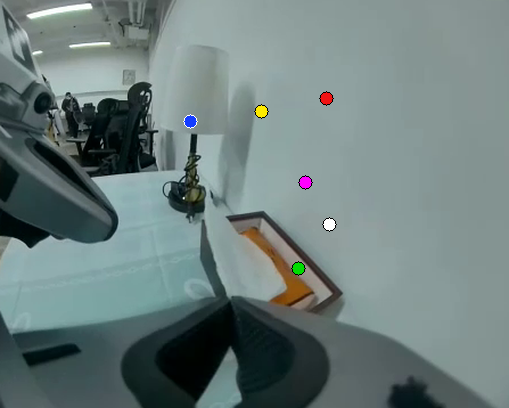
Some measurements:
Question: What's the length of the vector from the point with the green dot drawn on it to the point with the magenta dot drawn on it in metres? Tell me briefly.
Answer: Close to 0.134 m.

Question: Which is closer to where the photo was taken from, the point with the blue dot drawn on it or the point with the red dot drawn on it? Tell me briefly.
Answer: The point with the red dot drawn on it is in front.

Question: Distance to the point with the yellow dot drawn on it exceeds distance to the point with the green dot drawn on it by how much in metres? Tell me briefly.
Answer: Around 0.091 m, I think.

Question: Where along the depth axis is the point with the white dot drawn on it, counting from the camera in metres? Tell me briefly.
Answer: The depth is 0.242 m.

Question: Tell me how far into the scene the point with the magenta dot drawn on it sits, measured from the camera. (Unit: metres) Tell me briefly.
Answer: Estimated at 0.272 m.

